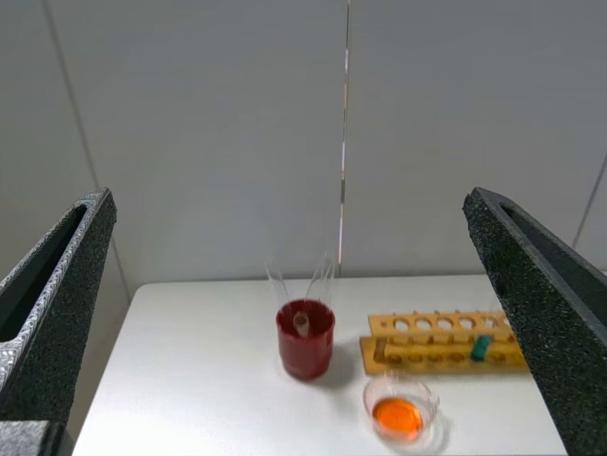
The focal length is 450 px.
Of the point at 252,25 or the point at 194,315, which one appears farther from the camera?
the point at 194,315

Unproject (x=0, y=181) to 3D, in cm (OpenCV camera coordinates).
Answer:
(-51.2, -7.8, 71.1)

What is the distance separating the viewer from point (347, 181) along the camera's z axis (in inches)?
29.45

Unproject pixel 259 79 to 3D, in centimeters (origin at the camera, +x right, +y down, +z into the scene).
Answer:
(-6.5, -21.4, 64.5)

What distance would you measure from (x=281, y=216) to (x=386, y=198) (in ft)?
0.58

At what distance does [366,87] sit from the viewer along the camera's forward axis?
0.66m

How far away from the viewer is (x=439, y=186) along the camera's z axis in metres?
0.76

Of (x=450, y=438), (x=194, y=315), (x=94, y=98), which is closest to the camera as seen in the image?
(x=450, y=438)

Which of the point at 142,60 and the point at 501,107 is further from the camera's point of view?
the point at 501,107

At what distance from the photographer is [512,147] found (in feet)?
2.38

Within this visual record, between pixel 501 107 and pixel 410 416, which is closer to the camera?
pixel 410 416

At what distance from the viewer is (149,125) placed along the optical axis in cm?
67.2

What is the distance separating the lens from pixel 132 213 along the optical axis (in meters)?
0.76

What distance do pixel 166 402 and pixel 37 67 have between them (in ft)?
1.69

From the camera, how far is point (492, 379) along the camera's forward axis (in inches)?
25.81

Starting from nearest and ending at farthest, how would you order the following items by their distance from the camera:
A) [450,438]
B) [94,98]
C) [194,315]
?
[450,438] < [94,98] < [194,315]

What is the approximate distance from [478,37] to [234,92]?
343 mm

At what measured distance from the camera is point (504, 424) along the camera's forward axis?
1.970 feet

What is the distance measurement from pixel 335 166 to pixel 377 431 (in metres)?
0.39

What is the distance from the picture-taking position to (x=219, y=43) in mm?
611

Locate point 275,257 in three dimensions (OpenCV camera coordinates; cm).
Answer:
(-5.3, 5.3, 82.8)

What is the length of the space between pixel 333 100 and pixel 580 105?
1.173ft

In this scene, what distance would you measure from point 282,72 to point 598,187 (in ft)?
1.77
